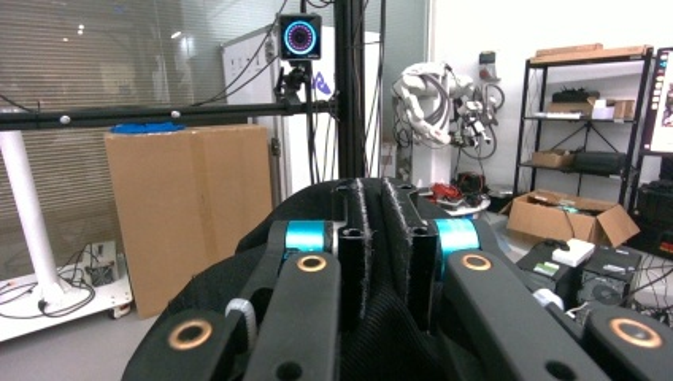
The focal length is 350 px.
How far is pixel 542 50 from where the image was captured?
252.1 centimetres

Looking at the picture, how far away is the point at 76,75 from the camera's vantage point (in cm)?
196.2

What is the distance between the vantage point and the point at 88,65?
78.16 inches

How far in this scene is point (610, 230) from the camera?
79.27 inches

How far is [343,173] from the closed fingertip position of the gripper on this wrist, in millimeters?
1178

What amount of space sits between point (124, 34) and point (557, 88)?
3082 mm

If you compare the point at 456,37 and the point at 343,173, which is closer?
the point at 343,173

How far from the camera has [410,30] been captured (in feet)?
10.826

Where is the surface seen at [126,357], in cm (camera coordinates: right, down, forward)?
(-88.0, 70.4, 142.9)

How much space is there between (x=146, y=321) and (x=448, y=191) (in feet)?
7.226

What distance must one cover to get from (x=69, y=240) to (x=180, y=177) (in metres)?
0.955

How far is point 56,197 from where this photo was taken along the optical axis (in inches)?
75.37

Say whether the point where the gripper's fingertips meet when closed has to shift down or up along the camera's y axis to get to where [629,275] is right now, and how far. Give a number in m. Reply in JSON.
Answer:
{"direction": "down", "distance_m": 0.321}

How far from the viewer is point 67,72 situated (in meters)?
1.938

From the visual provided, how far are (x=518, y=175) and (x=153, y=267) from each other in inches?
105.28

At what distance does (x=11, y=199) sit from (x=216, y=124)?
3.714 feet

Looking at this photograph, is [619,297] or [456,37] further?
[456,37]

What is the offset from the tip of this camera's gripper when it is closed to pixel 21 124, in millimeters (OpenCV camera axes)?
(-717, -153, 657)

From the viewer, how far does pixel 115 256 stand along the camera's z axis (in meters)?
1.909

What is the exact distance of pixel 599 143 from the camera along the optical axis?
8.423 ft

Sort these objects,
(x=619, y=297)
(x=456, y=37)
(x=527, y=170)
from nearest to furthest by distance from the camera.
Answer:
(x=619, y=297) → (x=527, y=170) → (x=456, y=37)

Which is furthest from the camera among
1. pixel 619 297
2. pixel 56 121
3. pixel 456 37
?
pixel 456 37

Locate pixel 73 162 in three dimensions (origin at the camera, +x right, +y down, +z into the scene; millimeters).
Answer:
(-1485, -152, 1932)

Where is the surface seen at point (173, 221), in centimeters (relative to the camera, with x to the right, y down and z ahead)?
(-78.4, 15.3, 165.4)

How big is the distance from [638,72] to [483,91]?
3.302ft

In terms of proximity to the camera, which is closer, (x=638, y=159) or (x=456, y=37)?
(x=638, y=159)

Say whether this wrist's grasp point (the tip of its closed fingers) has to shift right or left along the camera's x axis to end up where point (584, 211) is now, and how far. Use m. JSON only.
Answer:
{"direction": "right", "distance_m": 1.583}
